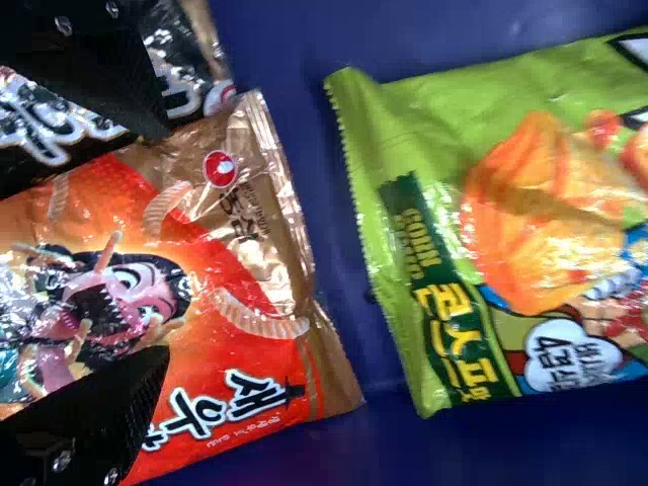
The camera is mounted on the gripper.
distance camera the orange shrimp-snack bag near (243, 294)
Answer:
Looks like 17.3 centimeters.
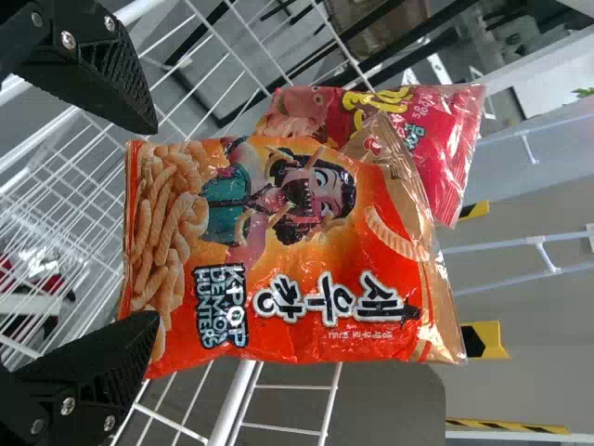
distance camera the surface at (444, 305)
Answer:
Looks like 22.3 centimeters.
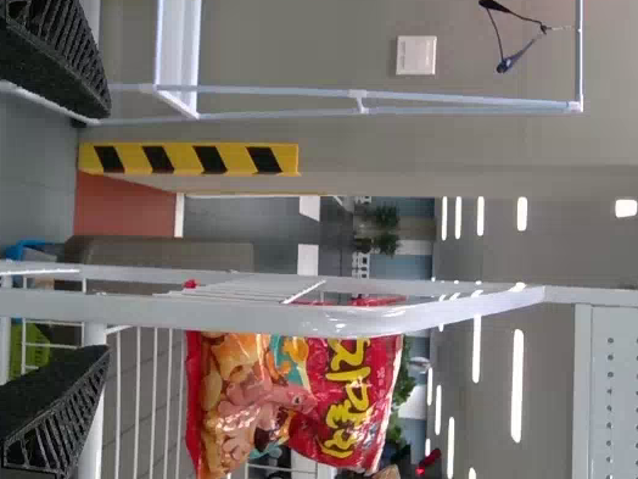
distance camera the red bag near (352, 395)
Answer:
Looks like 42.3 centimeters.
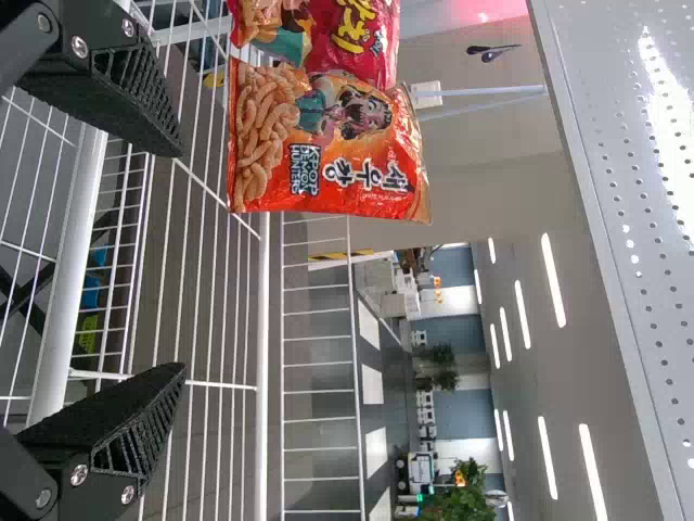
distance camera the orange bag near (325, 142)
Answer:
Looks like 43.9 centimeters.
